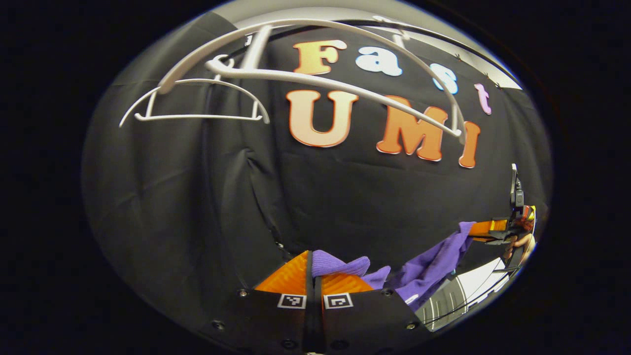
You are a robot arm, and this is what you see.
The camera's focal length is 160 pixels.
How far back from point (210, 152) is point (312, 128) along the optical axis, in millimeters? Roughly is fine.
176 mm

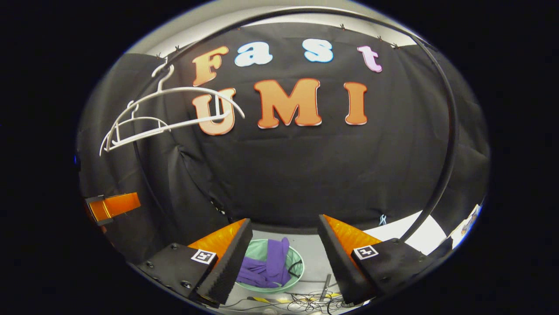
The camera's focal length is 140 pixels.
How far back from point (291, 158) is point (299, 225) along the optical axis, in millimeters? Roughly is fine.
360 mm

